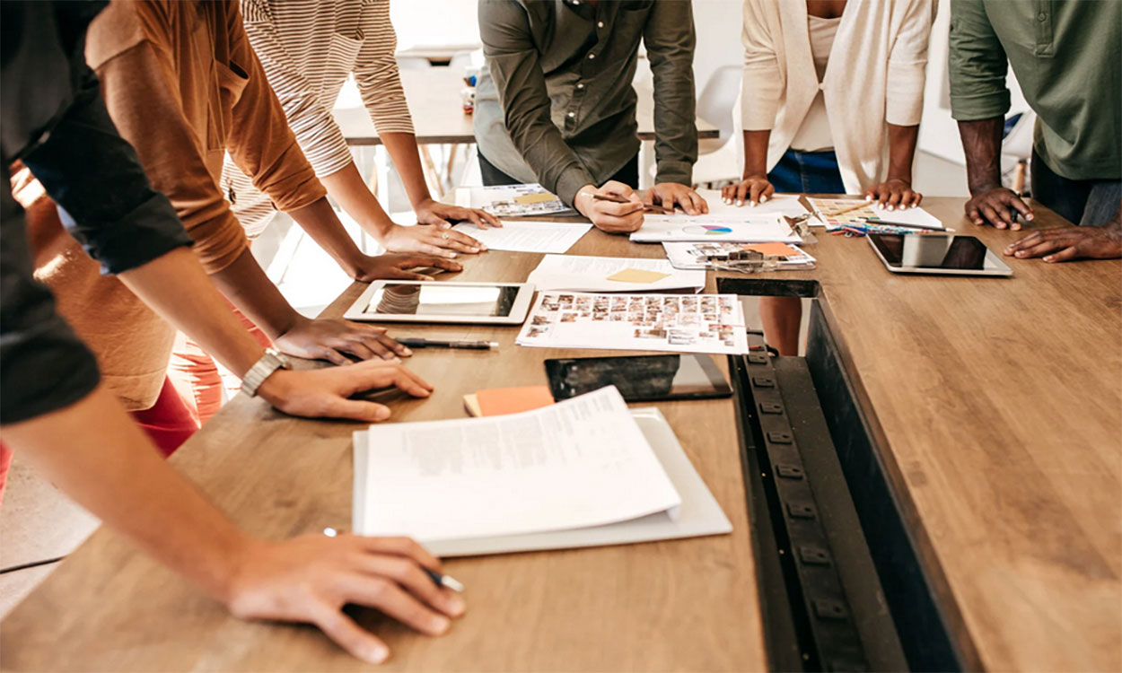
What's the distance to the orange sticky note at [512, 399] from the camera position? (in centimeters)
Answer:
103.0 cm.
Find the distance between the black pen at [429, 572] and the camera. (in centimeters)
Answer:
78.5 cm.
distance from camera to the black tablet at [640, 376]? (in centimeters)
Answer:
108.9 cm.
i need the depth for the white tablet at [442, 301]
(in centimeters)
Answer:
132.7 cm.
